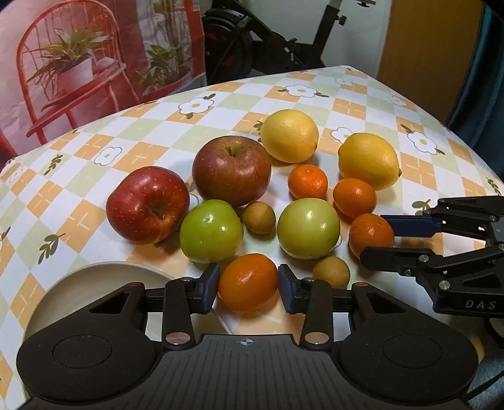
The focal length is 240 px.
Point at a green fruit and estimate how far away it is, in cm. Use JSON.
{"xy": [210, 235], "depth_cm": 15.8}
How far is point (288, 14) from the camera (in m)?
0.98
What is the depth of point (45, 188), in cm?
24.7
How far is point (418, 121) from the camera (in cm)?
31.8
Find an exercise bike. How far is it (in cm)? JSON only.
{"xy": [231, 53], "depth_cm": 107.9}
